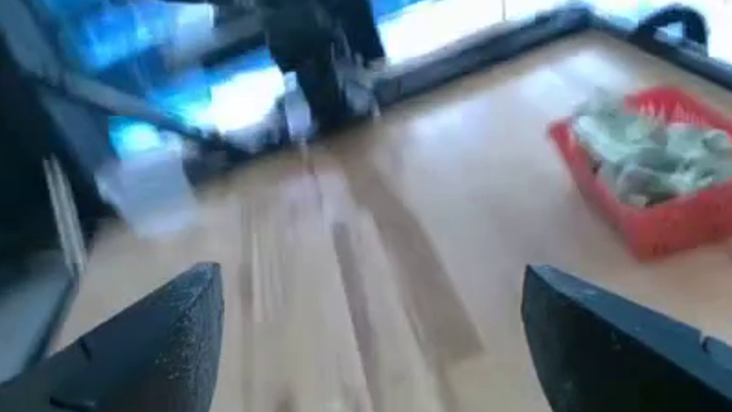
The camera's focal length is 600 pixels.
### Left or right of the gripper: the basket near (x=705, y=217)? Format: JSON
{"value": "right"}

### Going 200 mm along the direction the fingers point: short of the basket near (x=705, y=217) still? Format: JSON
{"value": true}

